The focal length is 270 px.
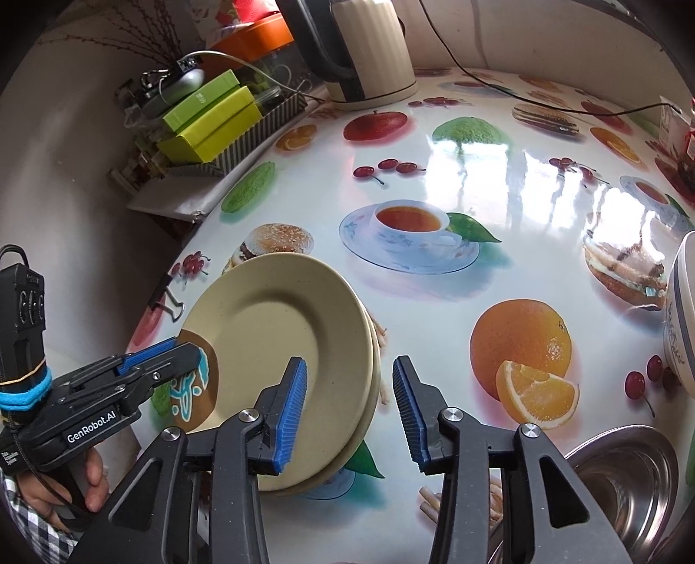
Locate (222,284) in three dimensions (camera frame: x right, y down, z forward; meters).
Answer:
(-0.091, -0.007, 0.180)

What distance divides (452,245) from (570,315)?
0.09m

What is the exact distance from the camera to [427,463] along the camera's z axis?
0.06 meters

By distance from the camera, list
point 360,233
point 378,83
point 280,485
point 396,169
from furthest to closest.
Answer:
point 378,83
point 396,169
point 360,233
point 280,485

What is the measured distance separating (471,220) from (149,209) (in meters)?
0.68

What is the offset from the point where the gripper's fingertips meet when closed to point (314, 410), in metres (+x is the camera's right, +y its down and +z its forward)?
(-0.018, 0.021, -0.006)

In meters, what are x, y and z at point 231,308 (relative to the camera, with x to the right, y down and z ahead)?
(-0.082, 0.009, 0.176)

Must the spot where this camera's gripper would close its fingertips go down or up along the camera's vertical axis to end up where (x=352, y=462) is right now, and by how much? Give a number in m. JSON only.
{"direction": "down", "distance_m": 0.057}

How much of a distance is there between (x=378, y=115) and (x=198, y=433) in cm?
37.5

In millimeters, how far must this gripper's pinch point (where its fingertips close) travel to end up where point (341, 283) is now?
46

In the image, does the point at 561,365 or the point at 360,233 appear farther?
the point at 360,233

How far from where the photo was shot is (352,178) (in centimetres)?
24.0

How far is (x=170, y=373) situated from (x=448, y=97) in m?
0.44

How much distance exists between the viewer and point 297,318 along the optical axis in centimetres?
15.5

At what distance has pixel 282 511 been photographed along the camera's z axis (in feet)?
0.40

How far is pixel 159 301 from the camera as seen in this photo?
0.27 m

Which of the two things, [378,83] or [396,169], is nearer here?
[396,169]

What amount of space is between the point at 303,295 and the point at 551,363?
15.2cm

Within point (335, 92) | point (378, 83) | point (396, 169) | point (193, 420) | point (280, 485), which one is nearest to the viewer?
point (280, 485)

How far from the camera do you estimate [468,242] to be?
0.17m

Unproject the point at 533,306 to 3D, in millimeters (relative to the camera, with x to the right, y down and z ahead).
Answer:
(112, 7, 133)

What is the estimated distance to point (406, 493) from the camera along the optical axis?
0.361 ft

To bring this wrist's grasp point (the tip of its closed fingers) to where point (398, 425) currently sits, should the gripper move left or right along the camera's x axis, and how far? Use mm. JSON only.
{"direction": "right", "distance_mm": 26}

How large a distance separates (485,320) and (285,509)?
6.63 inches

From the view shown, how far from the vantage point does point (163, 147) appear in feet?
1.38

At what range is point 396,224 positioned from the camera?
0.643ft

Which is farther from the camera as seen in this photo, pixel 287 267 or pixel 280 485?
pixel 287 267
